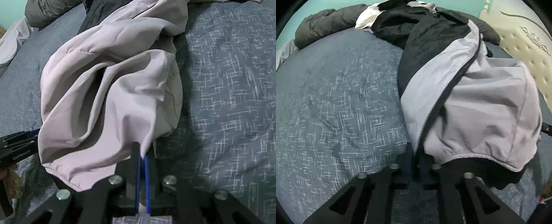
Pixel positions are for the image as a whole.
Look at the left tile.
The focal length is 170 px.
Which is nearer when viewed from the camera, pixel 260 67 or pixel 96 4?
pixel 260 67

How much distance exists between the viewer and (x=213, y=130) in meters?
0.158

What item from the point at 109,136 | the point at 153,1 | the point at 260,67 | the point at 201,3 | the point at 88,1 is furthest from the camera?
the point at 88,1

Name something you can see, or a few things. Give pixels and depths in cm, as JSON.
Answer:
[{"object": "blue patterned bed cover", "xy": [263, 95], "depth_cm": 14.8}, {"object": "light grey zip jacket", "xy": [114, 92], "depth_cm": 13.5}]

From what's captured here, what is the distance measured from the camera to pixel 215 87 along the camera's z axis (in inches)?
7.16

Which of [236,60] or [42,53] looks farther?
[42,53]

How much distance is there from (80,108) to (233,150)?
15.1cm

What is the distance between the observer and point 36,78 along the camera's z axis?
48.0 centimetres

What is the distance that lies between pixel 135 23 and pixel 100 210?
0.184 meters

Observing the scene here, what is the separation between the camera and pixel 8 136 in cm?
25.3

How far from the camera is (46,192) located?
8.80 inches

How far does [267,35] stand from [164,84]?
0.200 meters

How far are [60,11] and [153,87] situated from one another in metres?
0.919

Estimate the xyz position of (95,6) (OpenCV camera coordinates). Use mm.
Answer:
(-91, -221, 293)

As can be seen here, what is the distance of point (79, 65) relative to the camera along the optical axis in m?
0.152

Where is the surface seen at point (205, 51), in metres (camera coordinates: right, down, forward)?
(0.099, -0.088, 0.218)

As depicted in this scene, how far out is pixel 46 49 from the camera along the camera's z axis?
0.586m

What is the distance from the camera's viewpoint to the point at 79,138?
0.489 ft
